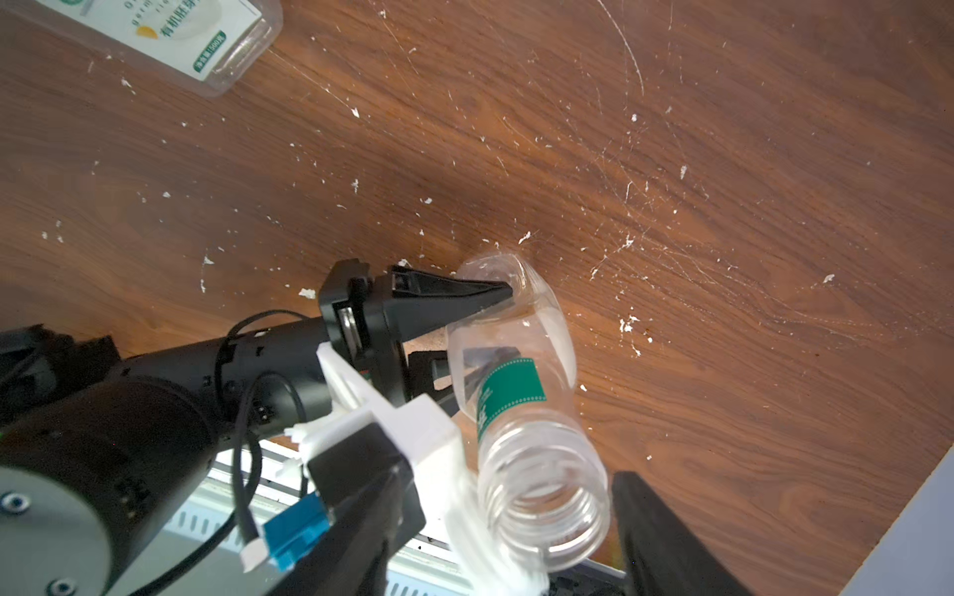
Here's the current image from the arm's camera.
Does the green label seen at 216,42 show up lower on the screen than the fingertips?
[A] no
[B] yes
A
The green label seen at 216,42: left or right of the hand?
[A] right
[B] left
B
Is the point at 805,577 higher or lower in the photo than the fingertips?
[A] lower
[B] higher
A
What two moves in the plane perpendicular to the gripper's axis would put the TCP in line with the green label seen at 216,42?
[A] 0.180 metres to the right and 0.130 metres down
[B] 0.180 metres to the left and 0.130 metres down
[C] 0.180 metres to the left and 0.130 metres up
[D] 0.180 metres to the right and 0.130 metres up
C
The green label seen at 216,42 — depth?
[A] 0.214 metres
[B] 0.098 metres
A
